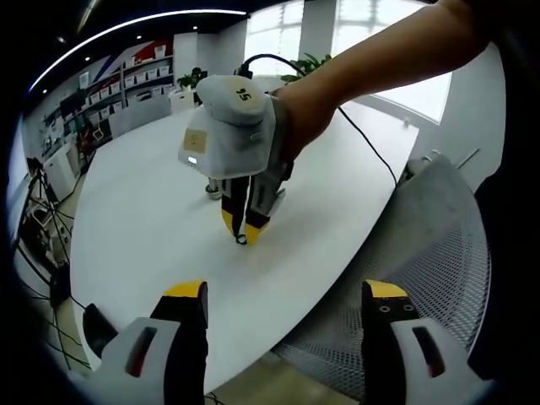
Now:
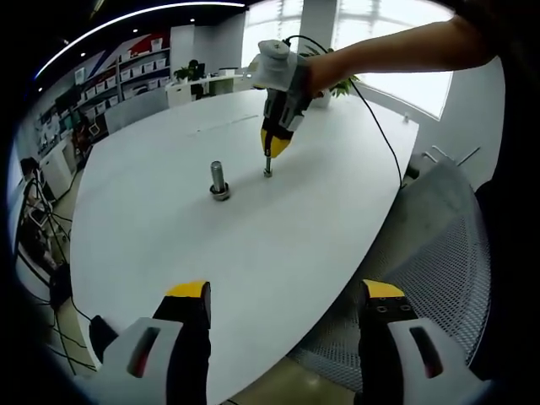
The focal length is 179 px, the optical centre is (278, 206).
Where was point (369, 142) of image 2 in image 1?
[366, 146]
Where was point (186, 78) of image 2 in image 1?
[190, 86]
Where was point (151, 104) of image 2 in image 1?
[154, 110]
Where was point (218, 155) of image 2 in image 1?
hidden
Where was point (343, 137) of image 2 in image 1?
[340, 142]
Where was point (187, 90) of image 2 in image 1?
[190, 98]
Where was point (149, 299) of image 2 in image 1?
[145, 294]
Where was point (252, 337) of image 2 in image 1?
[240, 332]
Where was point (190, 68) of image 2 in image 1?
[193, 76]
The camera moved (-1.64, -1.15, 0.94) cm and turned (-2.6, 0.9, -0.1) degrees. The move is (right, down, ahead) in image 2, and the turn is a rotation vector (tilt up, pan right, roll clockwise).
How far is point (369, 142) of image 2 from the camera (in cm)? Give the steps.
Same point in image 1: (366, 146)
Lens distortion: too large to triangulate
Depth by eye ~ 59.0 cm
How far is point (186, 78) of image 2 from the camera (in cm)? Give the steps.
Same point in image 1: (190, 86)
Lens distortion: too large to triangulate
Depth by eye ~ 189.0 cm
